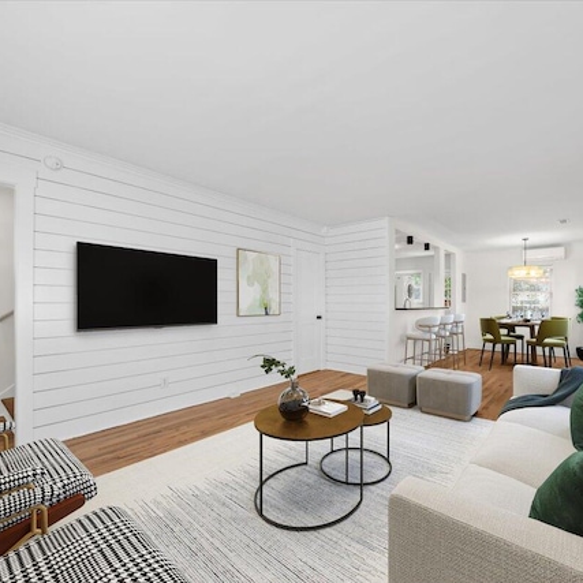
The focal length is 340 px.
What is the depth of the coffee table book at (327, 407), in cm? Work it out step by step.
Opposite edges: (309, 402), (345, 411)
Real size ≈ 25.6 cm
Size in the image = sqrt((345 - 309)^2 + (411 - 402)^2) = 37 px
Depth = focal length * real size / size in the image = 340 * 25.6 / 37 = 235.2 cm
